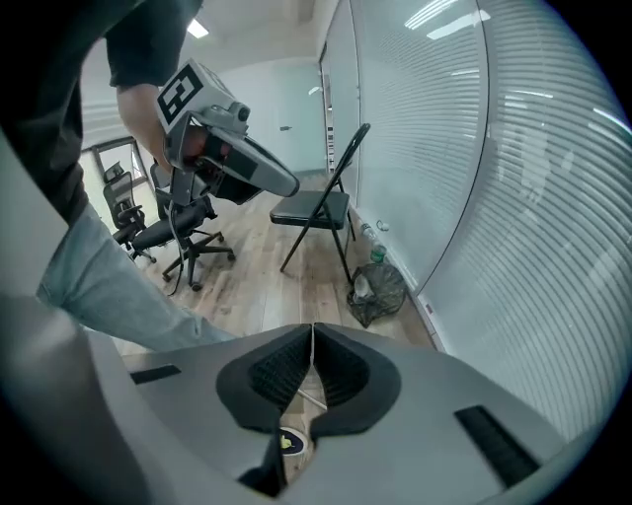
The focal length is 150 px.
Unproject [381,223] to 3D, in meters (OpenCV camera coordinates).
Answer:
(0.364, -0.142, 0.762)

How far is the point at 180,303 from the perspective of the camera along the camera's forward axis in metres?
0.796

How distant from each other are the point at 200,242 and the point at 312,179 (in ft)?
7.485

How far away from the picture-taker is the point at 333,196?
0.871 m

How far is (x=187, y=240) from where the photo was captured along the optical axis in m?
0.950

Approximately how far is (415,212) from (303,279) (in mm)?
738

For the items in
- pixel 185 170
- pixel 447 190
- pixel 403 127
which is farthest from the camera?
pixel 403 127

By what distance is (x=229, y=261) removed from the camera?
1.090 meters

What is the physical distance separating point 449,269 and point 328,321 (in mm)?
598

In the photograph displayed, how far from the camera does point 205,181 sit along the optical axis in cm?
14.0

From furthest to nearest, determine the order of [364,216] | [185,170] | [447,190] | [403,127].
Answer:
[364,216], [403,127], [447,190], [185,170]

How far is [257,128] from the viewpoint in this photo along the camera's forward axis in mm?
2235

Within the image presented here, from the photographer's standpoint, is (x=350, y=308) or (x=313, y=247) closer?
(x=350, y=308)

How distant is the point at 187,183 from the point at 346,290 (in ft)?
2.727

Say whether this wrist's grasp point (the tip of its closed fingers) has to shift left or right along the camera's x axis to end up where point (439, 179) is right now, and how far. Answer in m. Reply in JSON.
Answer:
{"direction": "right", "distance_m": 0.513}

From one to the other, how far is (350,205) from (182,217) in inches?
62.84

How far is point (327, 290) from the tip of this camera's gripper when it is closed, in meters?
0.763

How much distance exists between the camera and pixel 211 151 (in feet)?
0.357

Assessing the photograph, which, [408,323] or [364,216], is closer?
[408,323]

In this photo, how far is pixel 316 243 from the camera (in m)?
1.192

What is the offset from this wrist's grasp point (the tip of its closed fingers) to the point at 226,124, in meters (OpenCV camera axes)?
(-0.086, -0.186, 0.011)

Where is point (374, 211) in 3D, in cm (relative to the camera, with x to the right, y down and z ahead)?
(49.5, -31.3, 115.7)

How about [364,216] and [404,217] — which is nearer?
[404,217]

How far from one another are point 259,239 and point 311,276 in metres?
0.664

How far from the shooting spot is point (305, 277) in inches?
36.59

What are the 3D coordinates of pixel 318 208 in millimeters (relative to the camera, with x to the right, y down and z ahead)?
(17, -173, 615)

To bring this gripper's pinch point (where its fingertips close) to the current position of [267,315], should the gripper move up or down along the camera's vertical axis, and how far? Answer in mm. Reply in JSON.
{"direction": "down", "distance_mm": 300}
